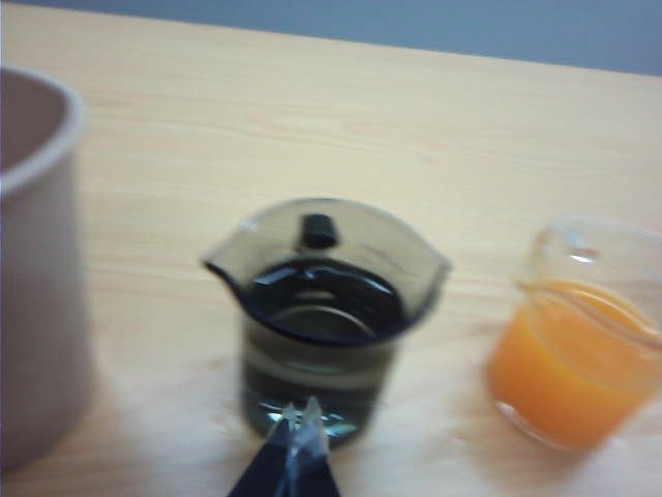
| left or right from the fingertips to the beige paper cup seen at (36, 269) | left |
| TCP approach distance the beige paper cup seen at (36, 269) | 2.2 cm |
